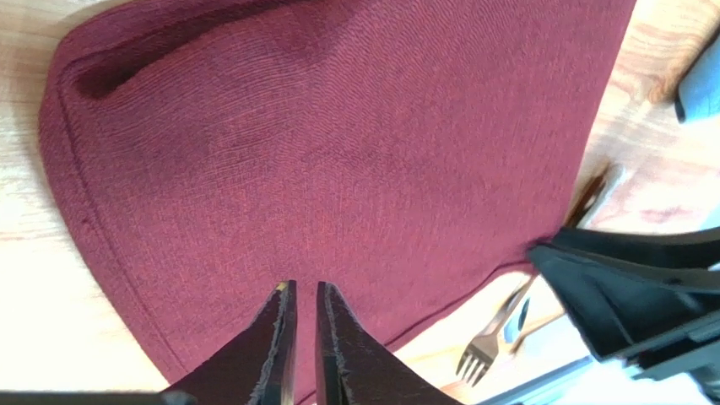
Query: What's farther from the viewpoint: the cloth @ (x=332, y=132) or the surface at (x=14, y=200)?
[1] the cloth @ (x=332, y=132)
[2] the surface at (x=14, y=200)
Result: [1] the cloth @ (x=332, y=132)
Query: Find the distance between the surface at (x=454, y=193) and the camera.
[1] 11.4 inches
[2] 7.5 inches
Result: [1] 11.4 inches
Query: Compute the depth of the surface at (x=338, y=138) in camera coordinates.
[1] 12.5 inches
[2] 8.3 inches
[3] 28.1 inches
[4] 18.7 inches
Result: [2] 8.3 inches
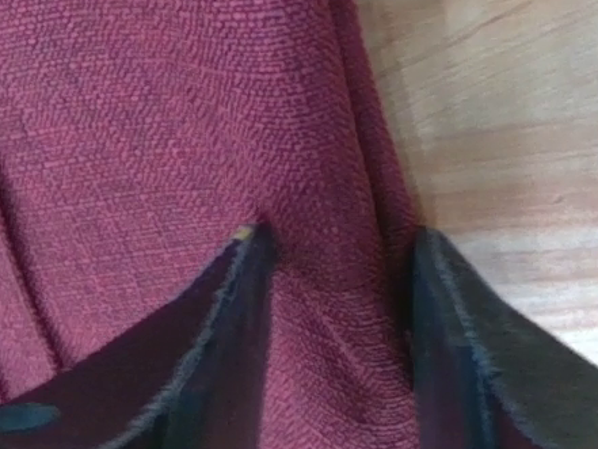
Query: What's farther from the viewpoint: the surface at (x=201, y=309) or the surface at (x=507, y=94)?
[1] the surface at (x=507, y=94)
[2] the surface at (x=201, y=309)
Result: [1] the surface at (x=507, y=94)
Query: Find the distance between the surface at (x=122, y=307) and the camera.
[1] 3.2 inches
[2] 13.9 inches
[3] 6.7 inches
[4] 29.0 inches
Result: [3] 6.7 inches
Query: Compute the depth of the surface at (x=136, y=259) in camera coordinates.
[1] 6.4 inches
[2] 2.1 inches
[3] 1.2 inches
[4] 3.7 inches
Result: [1] 6.4 inches
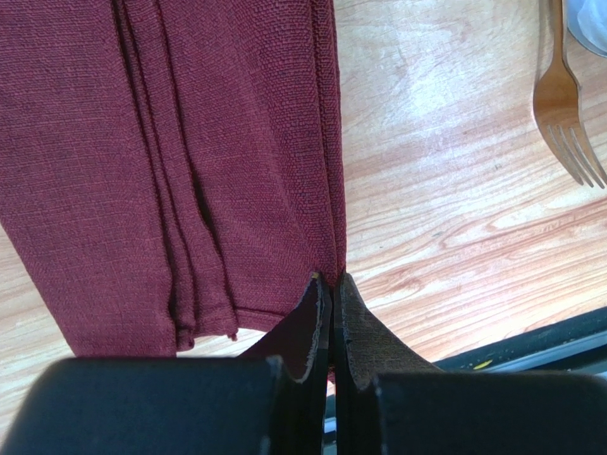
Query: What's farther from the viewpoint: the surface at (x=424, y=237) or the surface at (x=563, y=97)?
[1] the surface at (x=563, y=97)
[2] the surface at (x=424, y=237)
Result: [2] the surface at (x=424, y=237)
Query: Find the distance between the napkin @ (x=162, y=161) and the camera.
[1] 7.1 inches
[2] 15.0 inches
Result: [1] 7.1 inches
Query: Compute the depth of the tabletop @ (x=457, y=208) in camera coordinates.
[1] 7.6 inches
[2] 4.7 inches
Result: [1] 7.6 inches
